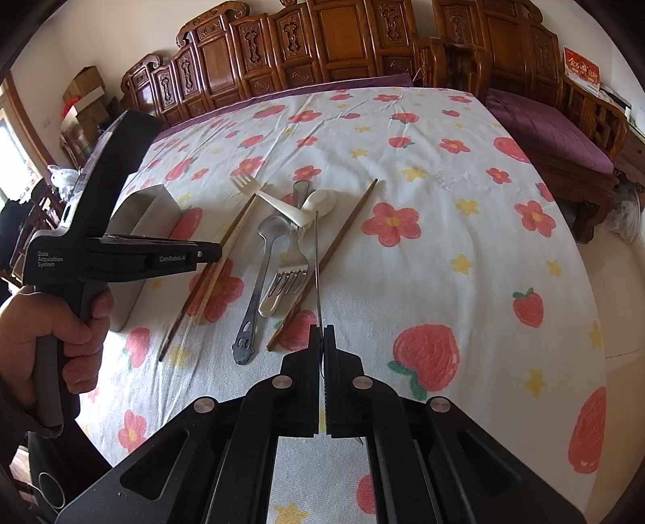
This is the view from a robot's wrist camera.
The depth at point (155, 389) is 17.5 centimetres.
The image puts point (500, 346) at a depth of 14.0 centimetres.
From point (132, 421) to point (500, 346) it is 33.1 centimetres.
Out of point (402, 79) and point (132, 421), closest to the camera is point (132, 421).
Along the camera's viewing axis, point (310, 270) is 21.1 centimetres out.
